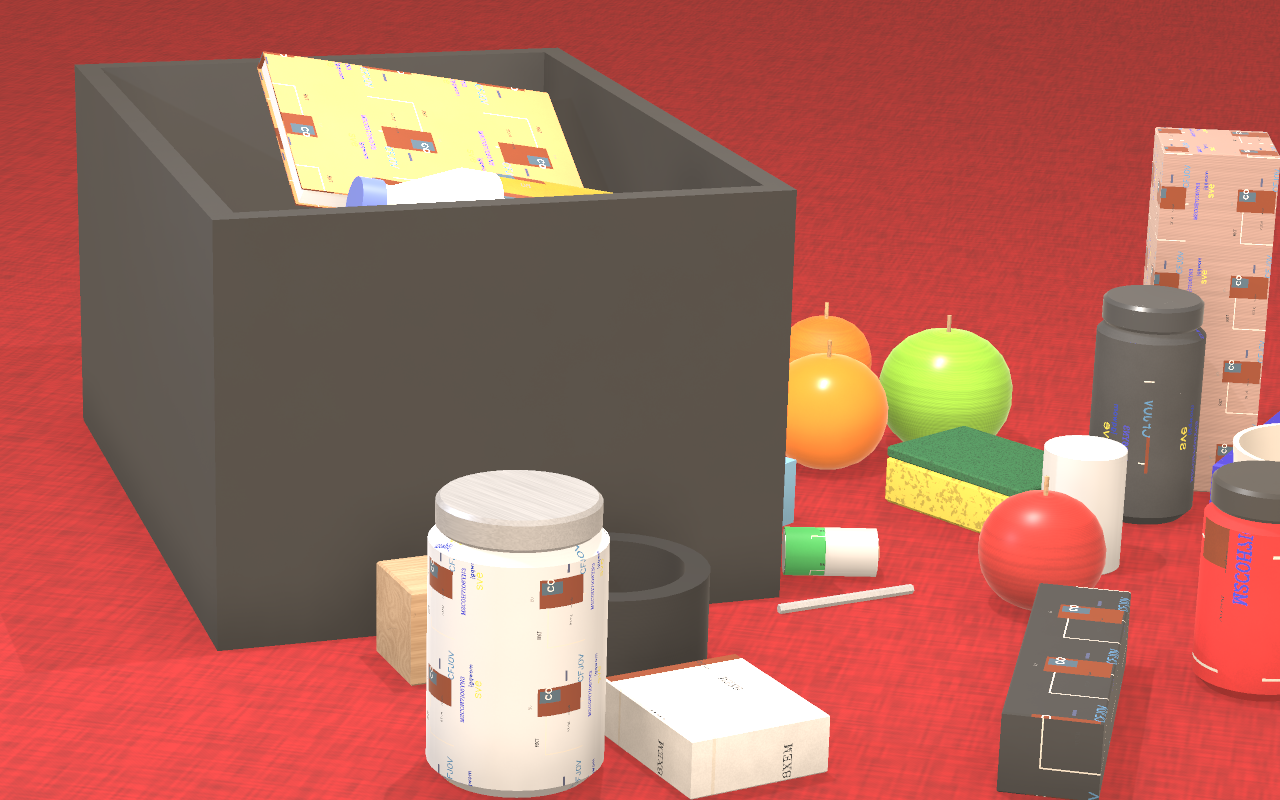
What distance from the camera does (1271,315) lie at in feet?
7.341

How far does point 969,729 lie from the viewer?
4.893ft

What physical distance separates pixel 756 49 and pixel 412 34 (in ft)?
1.155

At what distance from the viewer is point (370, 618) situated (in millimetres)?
1583

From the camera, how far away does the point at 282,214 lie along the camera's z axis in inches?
59.54

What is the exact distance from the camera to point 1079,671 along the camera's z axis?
1461mm

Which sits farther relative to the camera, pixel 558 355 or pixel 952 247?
pixel 952 247

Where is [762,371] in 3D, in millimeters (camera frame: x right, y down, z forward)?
(63, -15, 1616)

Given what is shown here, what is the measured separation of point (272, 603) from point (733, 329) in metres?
0.271

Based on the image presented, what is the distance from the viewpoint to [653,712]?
1.426m

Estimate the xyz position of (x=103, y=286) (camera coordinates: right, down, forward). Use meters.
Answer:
(-0.310, -0.066, 1.815)

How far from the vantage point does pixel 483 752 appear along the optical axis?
139.1 cm

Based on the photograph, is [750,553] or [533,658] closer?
[533,658]

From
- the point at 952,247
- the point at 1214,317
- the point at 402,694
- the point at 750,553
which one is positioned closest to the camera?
the point at 402,694

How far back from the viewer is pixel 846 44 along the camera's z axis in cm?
322.5

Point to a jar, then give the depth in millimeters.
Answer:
(1151, 394), 1759 millimeters

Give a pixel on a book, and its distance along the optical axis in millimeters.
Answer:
(403, 127), 1795 millimeters

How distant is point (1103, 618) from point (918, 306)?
0.727m

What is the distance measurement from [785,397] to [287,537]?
268 mm
